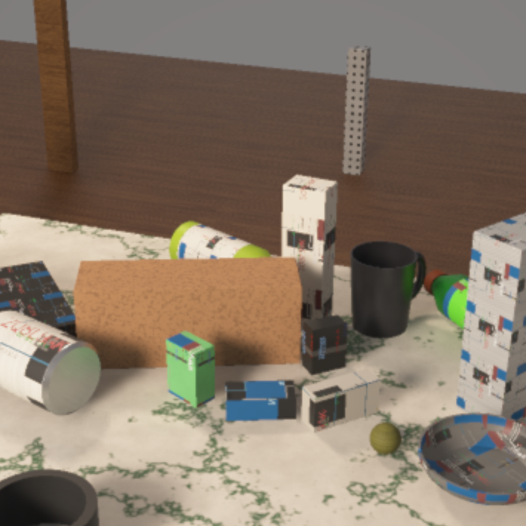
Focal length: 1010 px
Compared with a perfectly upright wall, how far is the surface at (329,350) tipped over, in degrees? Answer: 0
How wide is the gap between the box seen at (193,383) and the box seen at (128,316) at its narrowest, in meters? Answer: 0.03
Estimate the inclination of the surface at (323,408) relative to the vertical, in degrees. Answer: 0
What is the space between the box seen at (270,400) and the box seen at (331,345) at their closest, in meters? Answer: 0.05
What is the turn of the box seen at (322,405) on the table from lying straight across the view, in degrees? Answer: 28
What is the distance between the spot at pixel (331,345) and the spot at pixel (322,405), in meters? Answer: 0.11
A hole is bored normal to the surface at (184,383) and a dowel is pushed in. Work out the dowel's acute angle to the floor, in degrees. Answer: 0
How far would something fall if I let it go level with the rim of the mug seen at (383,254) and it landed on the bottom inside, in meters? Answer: 0.08
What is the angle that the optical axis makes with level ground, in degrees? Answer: 25
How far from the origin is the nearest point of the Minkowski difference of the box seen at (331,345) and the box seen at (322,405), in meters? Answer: 0.06
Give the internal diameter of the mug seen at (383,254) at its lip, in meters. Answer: 0.07
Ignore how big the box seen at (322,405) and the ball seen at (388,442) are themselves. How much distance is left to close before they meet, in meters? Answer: 0.04
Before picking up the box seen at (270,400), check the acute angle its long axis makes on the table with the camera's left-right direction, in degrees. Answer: 3
